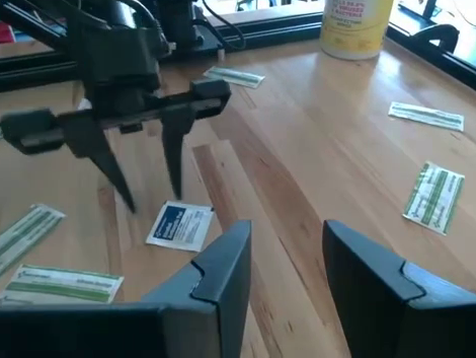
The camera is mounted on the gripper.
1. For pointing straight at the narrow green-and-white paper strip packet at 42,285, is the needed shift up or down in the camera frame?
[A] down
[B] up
A
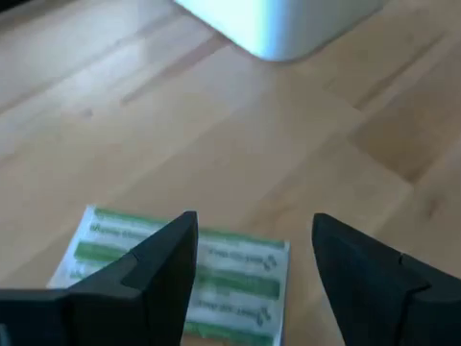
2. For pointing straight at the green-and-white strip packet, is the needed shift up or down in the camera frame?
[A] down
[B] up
A
